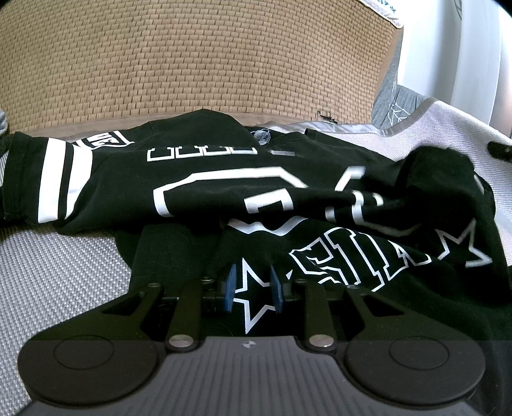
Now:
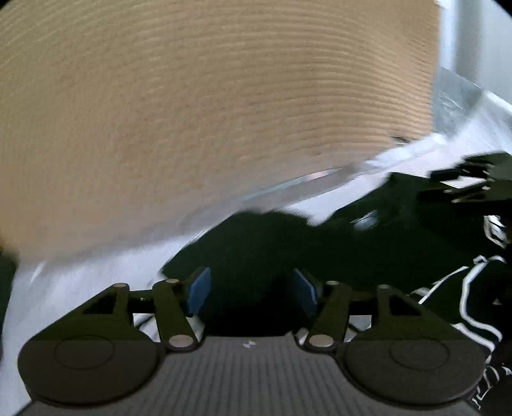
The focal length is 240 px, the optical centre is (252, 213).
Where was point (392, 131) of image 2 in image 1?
[321, 111]
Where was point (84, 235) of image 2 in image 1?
[75, 130]
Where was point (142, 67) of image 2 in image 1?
[144, 37]
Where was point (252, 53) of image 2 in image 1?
[210, 39]
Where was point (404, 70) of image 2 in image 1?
[344, 70]
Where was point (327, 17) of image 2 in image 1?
[271, 23]
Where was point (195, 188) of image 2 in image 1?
[153, 114]
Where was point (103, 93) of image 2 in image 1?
[119, 46]
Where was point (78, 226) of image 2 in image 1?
[74, 123]
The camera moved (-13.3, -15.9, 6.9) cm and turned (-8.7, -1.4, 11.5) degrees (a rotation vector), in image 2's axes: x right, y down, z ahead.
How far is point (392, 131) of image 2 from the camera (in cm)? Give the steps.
Match in image 1: (321, 111)
Lens distortion: too large to triangulate
Depth ~ 33.6 cm
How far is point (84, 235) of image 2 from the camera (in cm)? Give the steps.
Match in image 1: (75, 130)
Lens distortion: too large to triangulate
Depth ~ 24.4 cm
